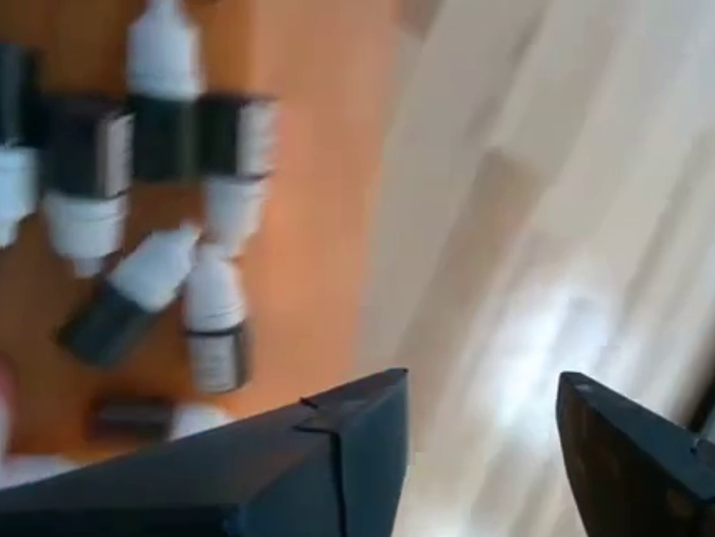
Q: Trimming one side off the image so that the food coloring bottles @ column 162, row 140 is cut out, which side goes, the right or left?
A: left
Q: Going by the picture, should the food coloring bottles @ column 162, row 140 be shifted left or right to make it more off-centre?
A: left
